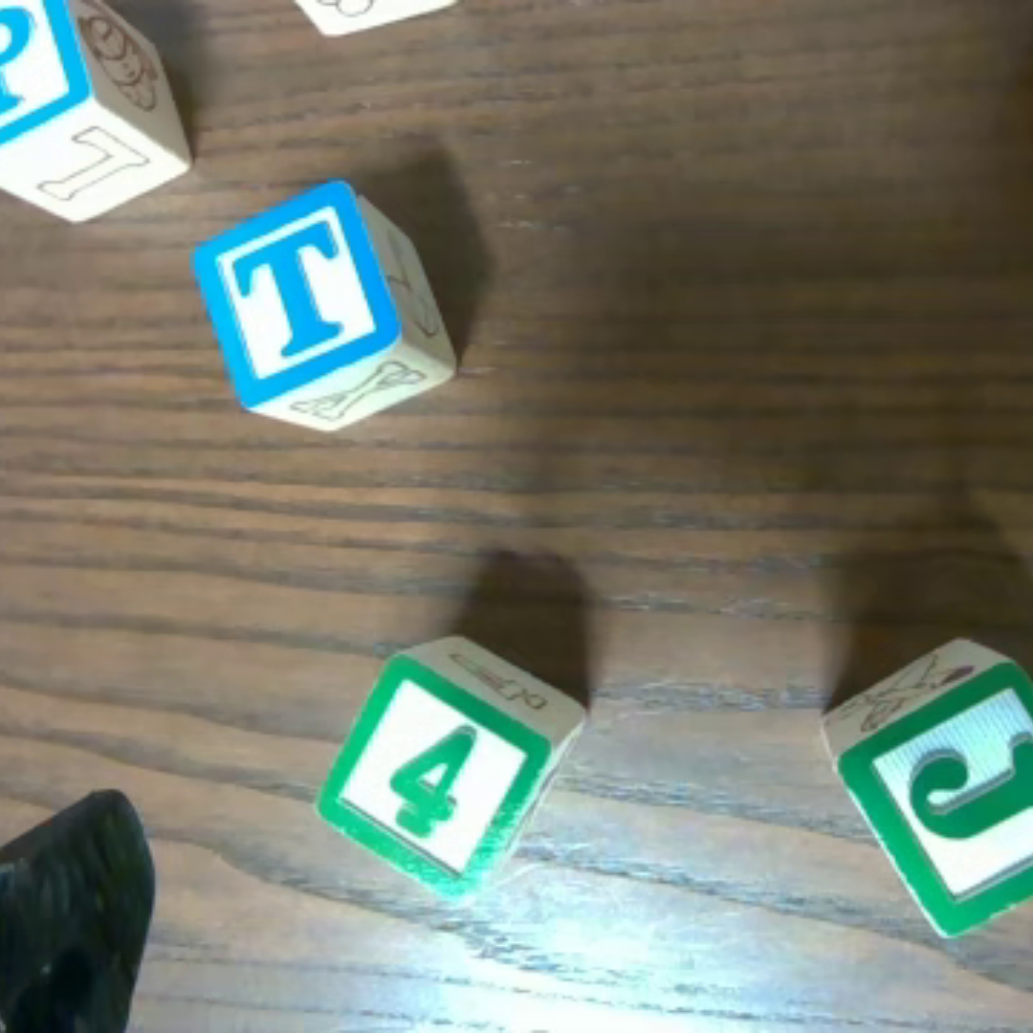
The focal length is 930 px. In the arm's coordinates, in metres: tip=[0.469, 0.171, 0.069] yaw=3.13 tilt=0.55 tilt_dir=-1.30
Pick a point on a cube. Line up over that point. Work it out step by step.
Cube: at (962, 773)
Spot straight below the gripper: (663, 748)
Error right in the picture ≈ 0.045 m
Error up in the picture ≈ 0.003 m
Picture right, in the arm's axes = (cos(yaw), sin(yaw)) = (cos(3.13), sin(3.13)) = (-1.000, 0.012)
Picture up, in the arm's axes = (-sin(yaw), cos(yaw)) = (-0.012, -1.000)
Move = error right × picture right + error up × picture up = 0.045 × (-1.000, 0.012) + 0.003 × (-0.012, -1.000) = (-0.045, -0.002) m
Goal = tip + move = (0.469, 0.171) + (-0.045, -0.002) = (0.424, 0.169) m
Distance to move = √((-0.045)² + (-0.002)²) = 0.045 m
Lined up to begin with (within 0.02 m)? 0.045 ≥ 0.02, so no
